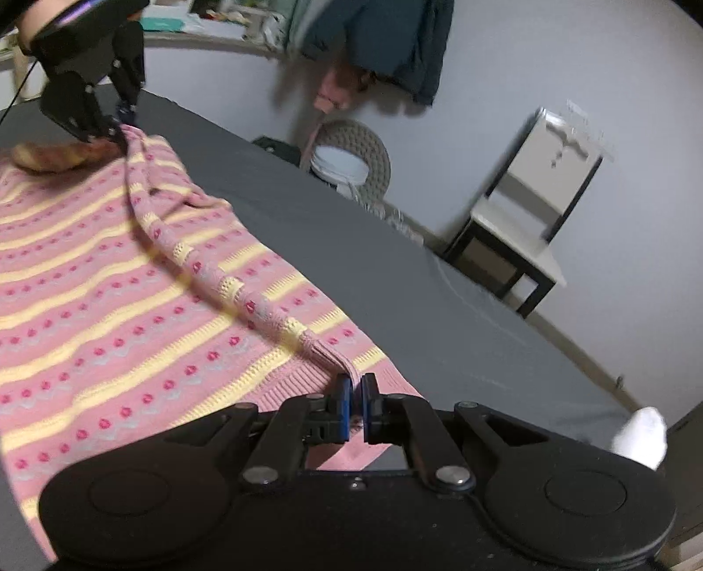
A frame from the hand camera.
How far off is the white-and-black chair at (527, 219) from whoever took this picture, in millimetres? It's 1314 millimetres away.
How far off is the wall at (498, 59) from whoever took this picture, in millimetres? It's 1047 millimetres away.
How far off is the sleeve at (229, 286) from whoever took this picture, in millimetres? It's 213 millimetres away.
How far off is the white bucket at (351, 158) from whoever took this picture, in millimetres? It's 1324 millimetres away.
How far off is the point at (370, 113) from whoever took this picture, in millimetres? It's 1418 millimetres away.
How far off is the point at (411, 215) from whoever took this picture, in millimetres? It's 1614 millimetres away.
